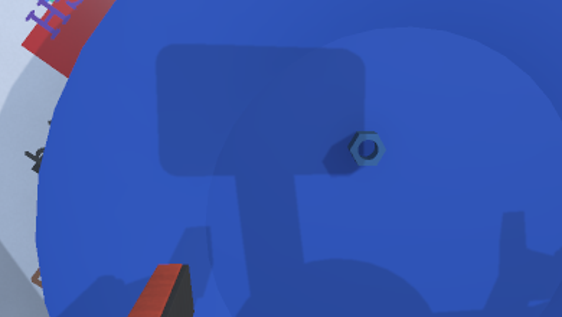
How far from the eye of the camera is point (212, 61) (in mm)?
187

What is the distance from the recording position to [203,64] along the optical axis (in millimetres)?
187

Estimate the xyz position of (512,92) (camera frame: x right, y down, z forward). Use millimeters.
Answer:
(72, -20, 202)

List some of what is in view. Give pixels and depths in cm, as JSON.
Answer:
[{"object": "nut", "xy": [376, 152], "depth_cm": 19.9}, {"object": "plate", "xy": [470, 105], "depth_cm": 20.2}]

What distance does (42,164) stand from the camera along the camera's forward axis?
7.32 inches

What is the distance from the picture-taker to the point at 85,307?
197mm

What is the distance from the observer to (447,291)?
0.706ft

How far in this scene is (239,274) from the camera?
208mm

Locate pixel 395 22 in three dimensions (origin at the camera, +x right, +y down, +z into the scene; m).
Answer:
(0.034, -0.040, 0.194)

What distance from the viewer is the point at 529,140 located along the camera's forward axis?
20.6 cm

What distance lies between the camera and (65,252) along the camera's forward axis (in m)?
0.193
